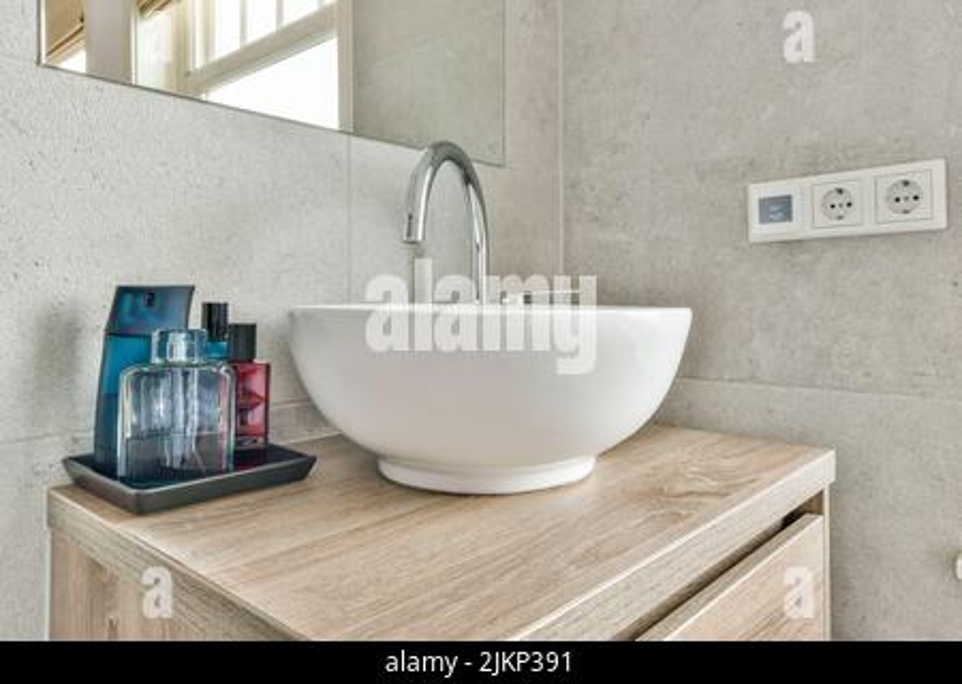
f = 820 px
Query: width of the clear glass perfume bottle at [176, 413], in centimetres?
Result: It measures about 9.8cm.
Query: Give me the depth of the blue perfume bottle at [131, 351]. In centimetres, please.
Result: The blue perfume bottle at [131, 351] sits about 69.3cm away.
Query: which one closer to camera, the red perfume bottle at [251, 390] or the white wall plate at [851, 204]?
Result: The red perfume bottle sits closer.
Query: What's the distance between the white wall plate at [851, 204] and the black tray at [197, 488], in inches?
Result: Just about 28.5in.
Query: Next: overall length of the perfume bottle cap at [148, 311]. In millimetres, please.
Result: Roughly 76mm at its longest.
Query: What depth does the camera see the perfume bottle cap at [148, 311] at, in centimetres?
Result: Looks like 69.8cm.
